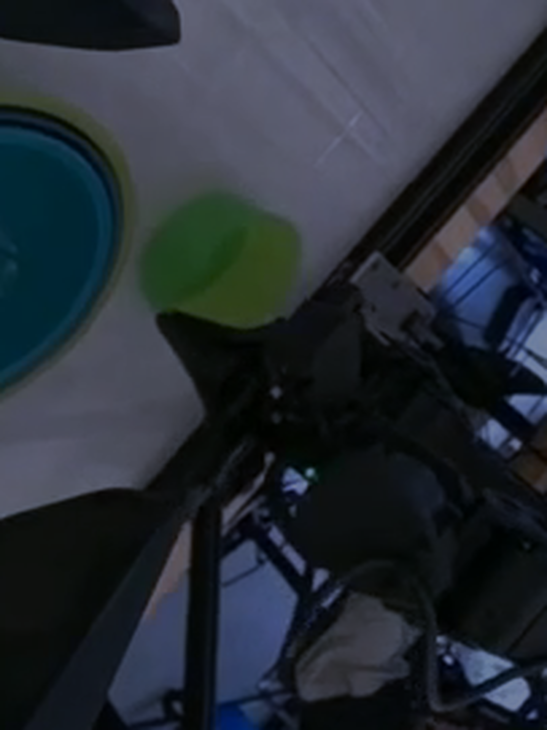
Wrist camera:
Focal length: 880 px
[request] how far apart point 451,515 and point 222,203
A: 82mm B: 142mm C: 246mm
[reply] C
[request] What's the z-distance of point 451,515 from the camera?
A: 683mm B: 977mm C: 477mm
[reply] C
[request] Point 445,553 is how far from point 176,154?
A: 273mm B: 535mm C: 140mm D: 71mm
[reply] A
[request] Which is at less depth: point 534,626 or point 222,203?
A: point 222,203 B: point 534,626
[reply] B
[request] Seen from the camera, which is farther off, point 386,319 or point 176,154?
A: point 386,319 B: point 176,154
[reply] A
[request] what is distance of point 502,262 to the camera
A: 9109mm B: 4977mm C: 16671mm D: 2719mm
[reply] D
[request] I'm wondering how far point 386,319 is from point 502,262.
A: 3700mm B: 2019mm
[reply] B
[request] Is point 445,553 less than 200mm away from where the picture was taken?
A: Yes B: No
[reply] B
